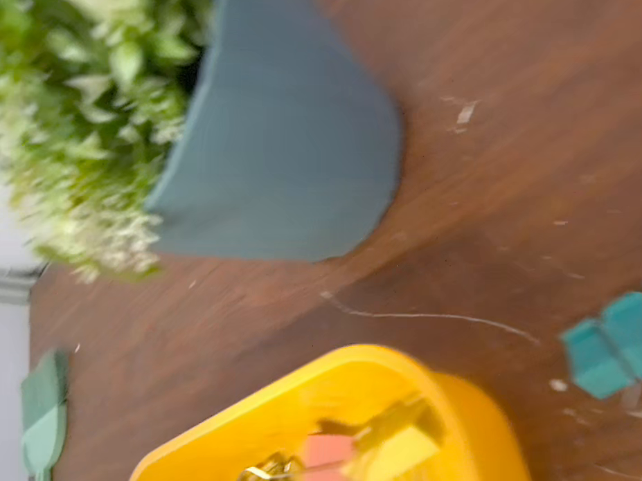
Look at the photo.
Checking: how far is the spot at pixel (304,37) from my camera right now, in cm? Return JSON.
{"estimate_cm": 19.4}
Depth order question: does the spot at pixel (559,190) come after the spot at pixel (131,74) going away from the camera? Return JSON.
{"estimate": true}
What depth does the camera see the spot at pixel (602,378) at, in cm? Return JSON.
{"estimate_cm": 15.2}
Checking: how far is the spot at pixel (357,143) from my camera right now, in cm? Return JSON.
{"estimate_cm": 22.6}
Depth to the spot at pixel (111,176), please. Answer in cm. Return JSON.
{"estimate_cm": 17.8}
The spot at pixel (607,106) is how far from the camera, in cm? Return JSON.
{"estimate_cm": 18.8}
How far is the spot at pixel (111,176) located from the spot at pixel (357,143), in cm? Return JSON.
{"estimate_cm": 10.4}
